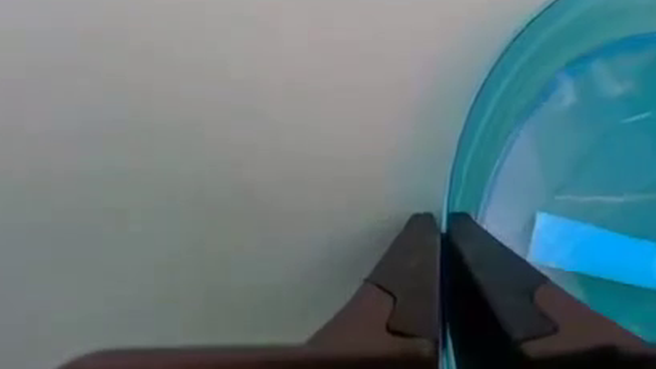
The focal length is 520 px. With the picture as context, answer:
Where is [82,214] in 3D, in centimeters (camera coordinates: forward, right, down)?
(9.4, -4.2, 0.5)

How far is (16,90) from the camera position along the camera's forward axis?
0.089 meters

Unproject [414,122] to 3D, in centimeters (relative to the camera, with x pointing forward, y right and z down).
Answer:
(11.4, 1.9, -1.4)

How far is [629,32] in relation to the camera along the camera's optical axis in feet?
0.429

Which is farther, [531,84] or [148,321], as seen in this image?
[531,84]

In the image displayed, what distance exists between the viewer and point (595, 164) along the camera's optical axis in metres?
0.130

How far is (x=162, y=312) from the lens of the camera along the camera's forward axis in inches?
3.93

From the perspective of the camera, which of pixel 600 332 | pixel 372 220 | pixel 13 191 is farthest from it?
pixel 372 220

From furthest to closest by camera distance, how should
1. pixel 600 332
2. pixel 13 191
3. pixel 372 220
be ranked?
pixel 372 220
pixel 13 191
pixel 600 332

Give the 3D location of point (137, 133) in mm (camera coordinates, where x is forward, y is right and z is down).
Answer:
(96, -33, -9)

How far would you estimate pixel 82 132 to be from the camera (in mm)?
93

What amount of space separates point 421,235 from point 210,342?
0.150 ft

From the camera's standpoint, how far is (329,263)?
0.110m

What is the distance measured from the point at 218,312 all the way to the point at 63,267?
1.09 inches

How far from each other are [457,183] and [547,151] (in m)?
0.028

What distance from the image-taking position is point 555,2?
0.123 metres

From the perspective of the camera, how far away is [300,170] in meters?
0.106

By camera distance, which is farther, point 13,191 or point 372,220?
point 372,220

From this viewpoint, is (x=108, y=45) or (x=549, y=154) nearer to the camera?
(x=108, y=45)

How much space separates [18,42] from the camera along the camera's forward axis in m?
0.089

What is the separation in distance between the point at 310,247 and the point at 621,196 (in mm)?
87

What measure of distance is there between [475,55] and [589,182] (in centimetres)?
4.7

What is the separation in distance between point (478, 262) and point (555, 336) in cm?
2.2
